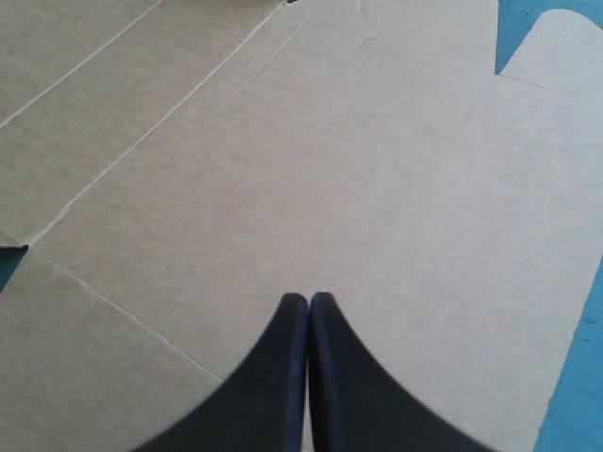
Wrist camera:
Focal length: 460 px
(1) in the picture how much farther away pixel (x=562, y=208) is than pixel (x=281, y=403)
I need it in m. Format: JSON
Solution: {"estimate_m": 0.207}
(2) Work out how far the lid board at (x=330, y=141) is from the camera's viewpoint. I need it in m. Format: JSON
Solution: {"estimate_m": 0.312}
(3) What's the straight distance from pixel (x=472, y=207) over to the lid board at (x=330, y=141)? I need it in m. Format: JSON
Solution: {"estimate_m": 0.099}
